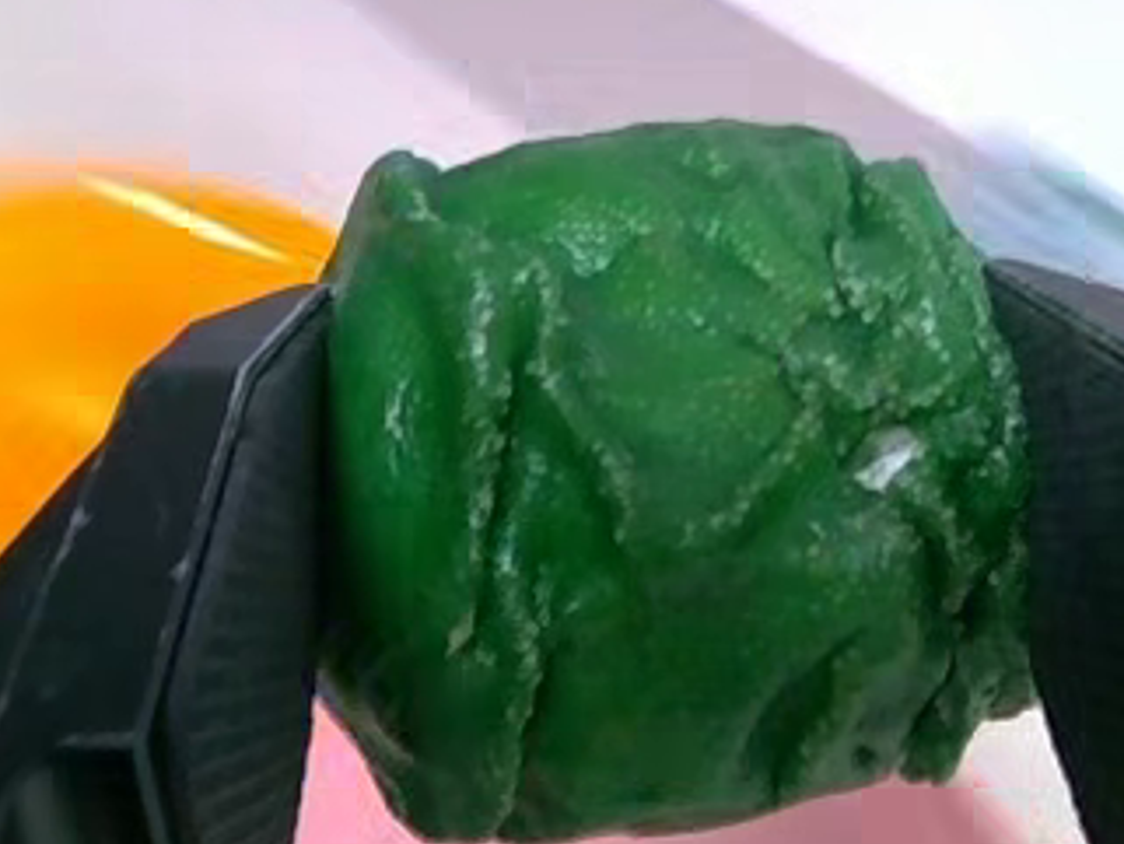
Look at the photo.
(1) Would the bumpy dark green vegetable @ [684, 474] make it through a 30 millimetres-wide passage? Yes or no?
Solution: No.
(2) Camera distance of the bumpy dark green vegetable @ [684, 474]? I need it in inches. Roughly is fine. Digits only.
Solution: 3
